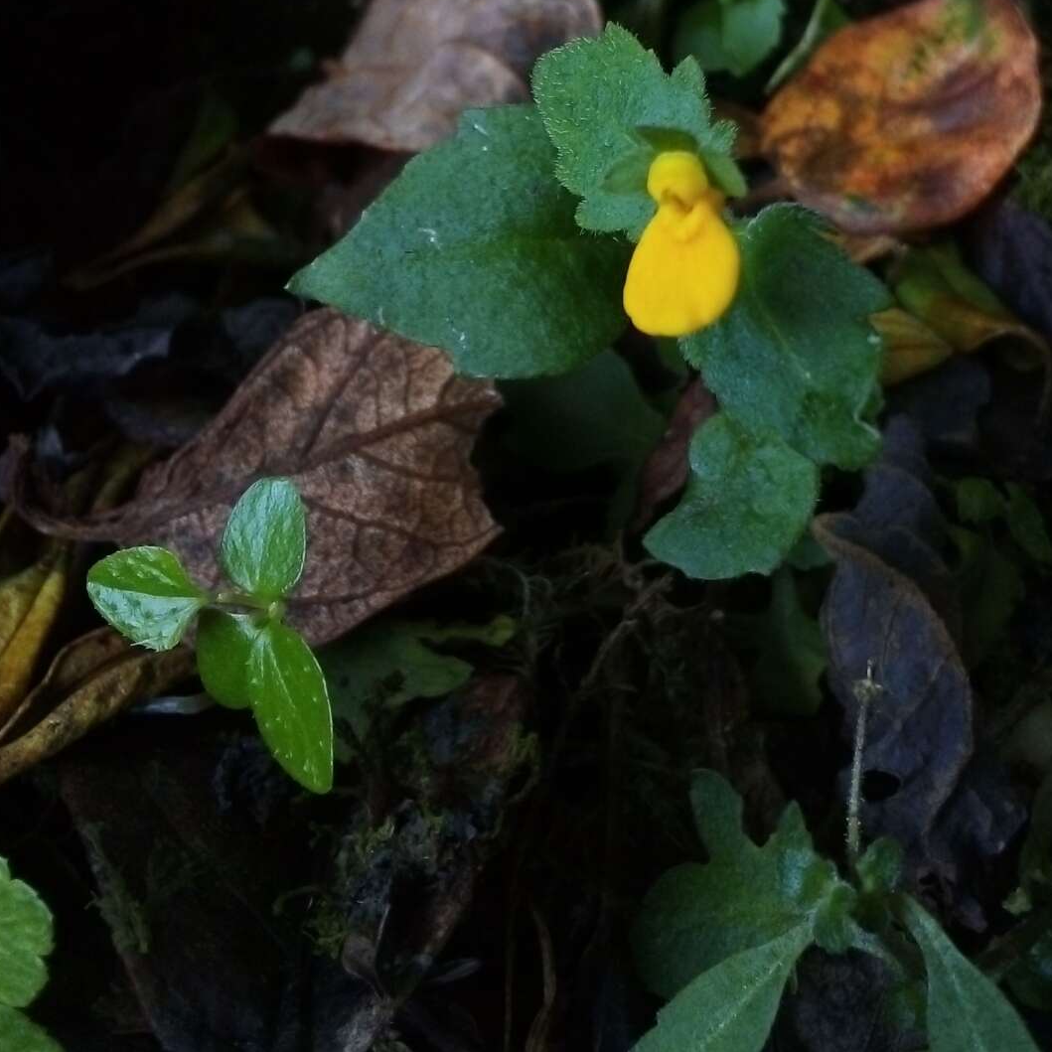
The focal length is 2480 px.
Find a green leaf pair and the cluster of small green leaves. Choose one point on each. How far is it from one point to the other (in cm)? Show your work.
Green leaf pair: at (235, 624), depth: about 31.3 cm
Cluster of small green leaves: at (559, 280), depth: about 32.4 cm
Offset across the image: about 5.9 cm
Depth offset = 32.4 - 31.3 = 1.1 cm
Distance = sqrt(offset across the image^2 + depth offset^2) = sqrt(5.9^2 + 1.1^2) = 6.0 cm
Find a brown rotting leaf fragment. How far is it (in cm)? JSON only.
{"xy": [342, 469], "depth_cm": 34.3}
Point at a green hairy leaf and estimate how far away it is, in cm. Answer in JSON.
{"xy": [478, 253], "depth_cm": 32.2}
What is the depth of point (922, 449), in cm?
35.8
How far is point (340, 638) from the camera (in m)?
0.34
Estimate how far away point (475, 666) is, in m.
0.34
